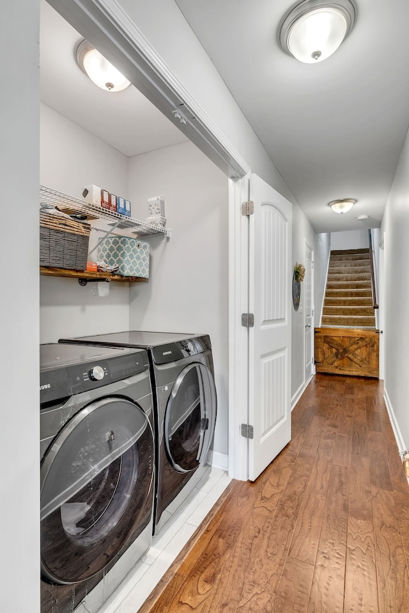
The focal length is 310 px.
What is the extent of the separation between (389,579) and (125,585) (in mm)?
1114

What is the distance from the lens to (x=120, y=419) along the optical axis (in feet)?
3.92

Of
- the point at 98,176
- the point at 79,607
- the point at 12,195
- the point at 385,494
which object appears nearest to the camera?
the point at 12,195

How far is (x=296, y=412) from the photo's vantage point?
3.39 metres

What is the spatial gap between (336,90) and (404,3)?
571mm

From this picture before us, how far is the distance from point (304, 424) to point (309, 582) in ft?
5.96

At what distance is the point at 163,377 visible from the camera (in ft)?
4.93

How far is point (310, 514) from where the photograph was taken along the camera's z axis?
1.74 meters

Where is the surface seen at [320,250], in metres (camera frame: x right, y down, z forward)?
(2.28, -1.10, 6.11)

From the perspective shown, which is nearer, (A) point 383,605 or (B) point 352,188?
(A) point 383,605

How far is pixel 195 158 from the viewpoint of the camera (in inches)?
90.7

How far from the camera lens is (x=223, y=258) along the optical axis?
219cm

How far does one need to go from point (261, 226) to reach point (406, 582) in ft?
6.35

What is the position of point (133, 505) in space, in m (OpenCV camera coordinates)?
(-0.29, 0.82, 1.28)

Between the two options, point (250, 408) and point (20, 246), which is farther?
point (250, 408)

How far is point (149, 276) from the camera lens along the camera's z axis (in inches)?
97.0

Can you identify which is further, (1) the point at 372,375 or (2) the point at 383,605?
(1) the point at 372,375

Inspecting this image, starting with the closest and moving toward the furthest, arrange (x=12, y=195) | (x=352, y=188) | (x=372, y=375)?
(x=12, y=195) → (x=352, y=188) → (x=372, y=375)

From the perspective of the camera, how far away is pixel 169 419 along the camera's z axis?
1525 mm

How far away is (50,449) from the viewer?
0.91m

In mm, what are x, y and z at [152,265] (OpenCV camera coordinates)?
(-416, -329, 2480)

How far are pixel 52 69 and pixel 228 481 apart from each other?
8.62 ft

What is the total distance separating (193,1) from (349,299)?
6.08 meters
